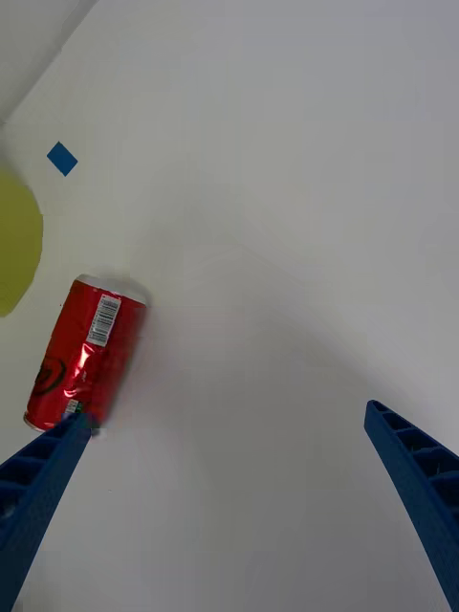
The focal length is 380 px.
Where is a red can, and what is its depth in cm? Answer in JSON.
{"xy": [96, 332], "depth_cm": 24.1}
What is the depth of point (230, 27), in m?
0.31
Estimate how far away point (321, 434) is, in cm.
22.8
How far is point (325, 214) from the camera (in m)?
0.25
